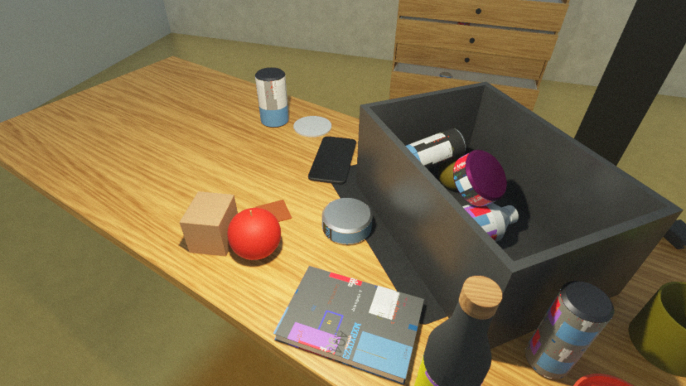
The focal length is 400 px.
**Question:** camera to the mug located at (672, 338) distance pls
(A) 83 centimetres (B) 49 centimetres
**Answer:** B

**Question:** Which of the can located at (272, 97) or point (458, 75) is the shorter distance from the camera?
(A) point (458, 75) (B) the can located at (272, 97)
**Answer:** B

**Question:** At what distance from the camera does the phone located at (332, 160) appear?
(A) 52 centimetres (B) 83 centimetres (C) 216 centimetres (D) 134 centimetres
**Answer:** B

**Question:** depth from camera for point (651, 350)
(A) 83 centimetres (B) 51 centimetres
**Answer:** B

